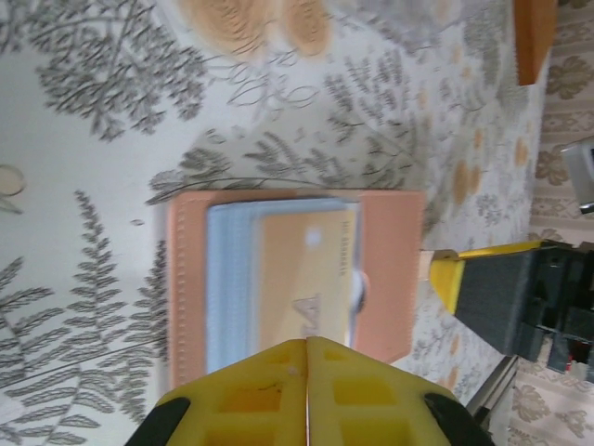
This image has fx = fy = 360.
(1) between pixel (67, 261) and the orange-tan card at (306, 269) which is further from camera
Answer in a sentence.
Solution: Between pixel (67, 261) and the orange-tan card at (306, 269), the more distant from the lens is the orange-tan card at (306, 269).
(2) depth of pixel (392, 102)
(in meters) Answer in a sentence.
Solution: The camera sees pixel (392, 102) at a depth of 0.215 m.
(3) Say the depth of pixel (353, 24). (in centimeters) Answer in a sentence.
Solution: The estimated depth of pixel (353, 24) from the camera is 17.8 cm.
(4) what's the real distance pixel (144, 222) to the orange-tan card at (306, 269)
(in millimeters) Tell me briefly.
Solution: Straight-line distance, pixel (144, 222) to the orange-tan card at (306, 269): 66 mm.
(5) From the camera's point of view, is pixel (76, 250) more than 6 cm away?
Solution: yes
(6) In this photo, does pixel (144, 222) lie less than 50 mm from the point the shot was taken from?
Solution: no
